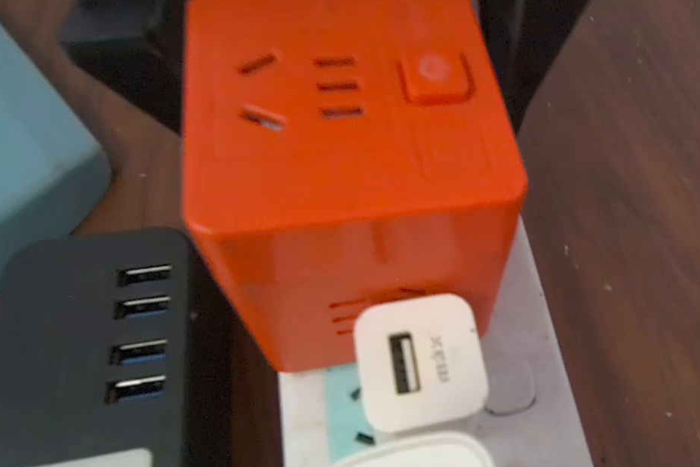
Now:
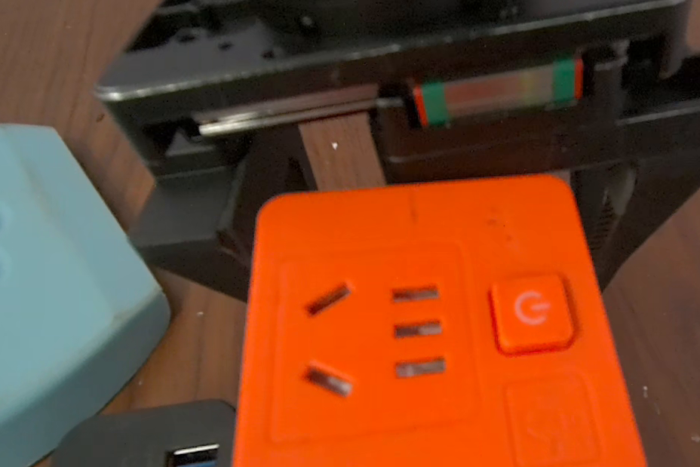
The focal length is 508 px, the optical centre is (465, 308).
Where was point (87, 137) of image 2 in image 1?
[8, 3]
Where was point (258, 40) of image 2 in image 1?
out of view
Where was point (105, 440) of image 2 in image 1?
[56, 257]
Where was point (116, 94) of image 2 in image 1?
moved
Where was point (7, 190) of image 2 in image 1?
out of view
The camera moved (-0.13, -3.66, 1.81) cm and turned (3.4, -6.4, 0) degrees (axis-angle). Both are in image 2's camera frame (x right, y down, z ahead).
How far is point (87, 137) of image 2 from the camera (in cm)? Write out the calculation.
Same point in image 1: (8, 3)
Lens distortion: small, but non-square pixels can throw off triangulation
Depth ≈ 23.3 cm
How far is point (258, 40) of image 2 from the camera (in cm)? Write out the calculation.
Same point in image 1: out of view, so can't triangulate
Depth ≈ 9.1 cm
